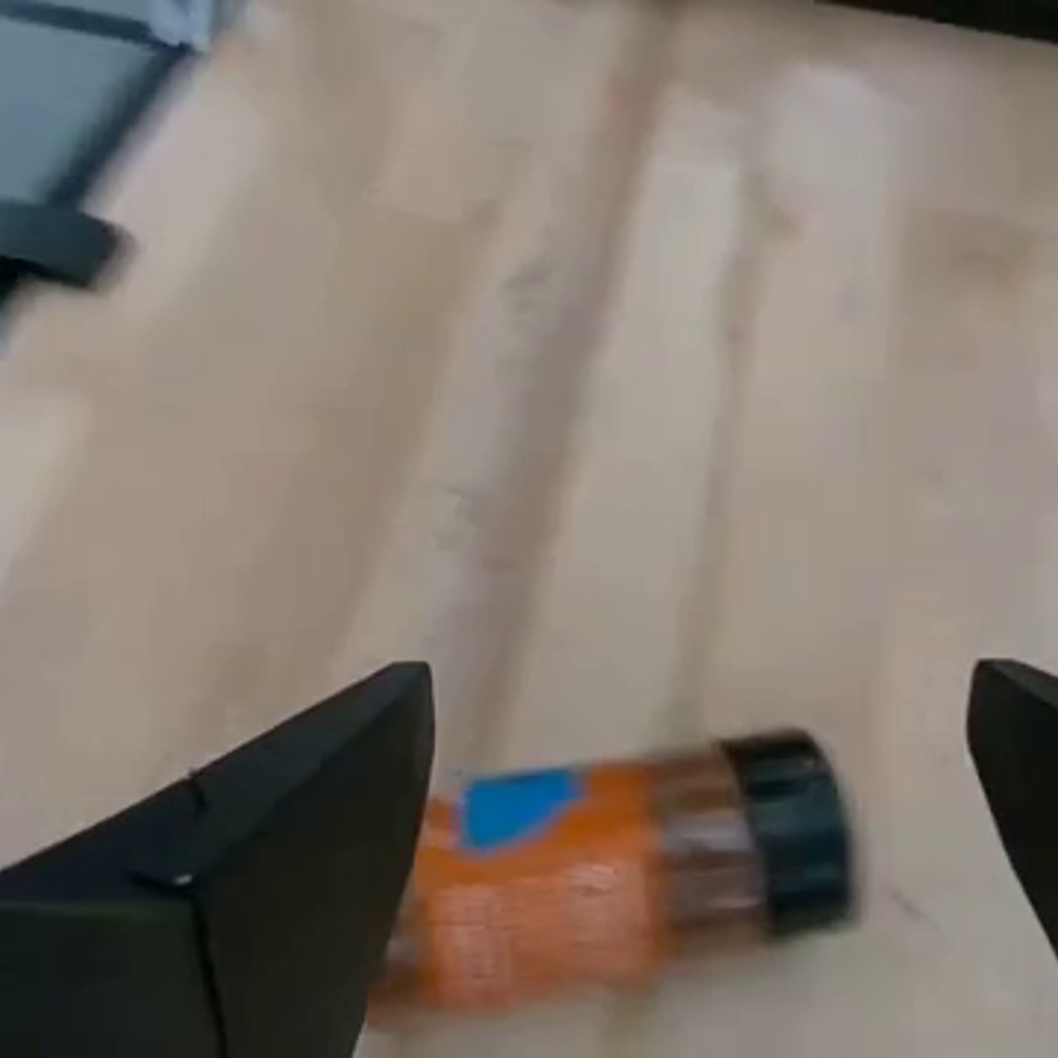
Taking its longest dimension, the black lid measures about 1.5 inches.
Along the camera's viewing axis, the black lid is 7.5 inches out.
